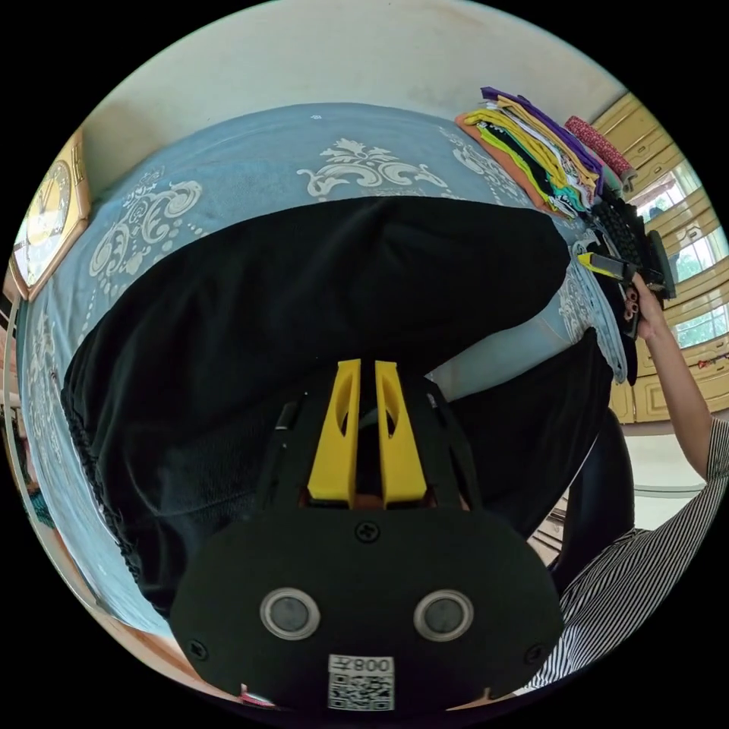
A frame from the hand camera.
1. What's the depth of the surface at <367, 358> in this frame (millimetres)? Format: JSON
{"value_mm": 190}
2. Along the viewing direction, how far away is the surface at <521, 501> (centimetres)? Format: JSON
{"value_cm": 20.2}
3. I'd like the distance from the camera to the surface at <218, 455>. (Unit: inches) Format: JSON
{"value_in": 5.5}
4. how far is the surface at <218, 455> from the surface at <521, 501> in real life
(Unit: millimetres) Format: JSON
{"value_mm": 341}
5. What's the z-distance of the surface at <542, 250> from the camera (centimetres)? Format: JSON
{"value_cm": 28.5}
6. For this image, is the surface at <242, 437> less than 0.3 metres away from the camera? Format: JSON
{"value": true}
